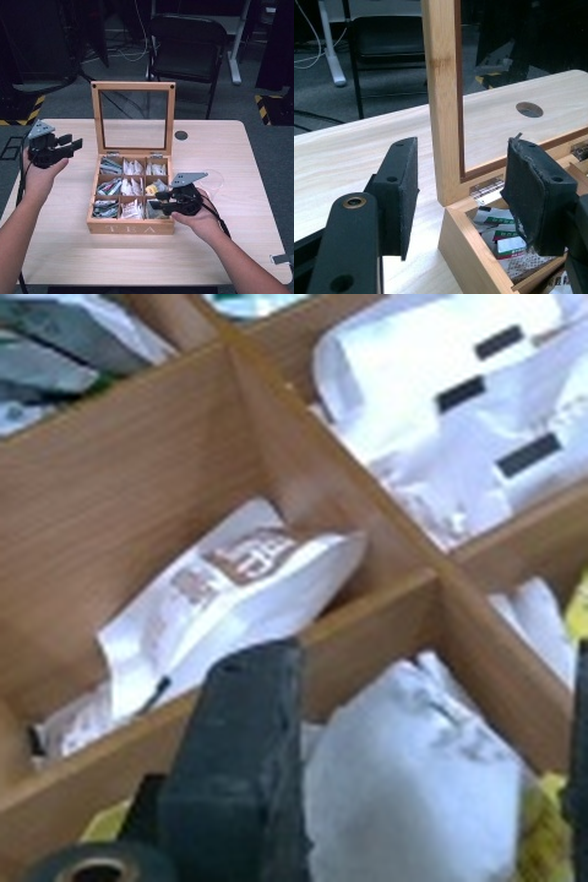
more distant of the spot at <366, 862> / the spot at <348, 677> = spot at <348, 677>
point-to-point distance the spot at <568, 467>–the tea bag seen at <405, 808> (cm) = 5.8
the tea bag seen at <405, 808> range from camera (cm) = 10.6
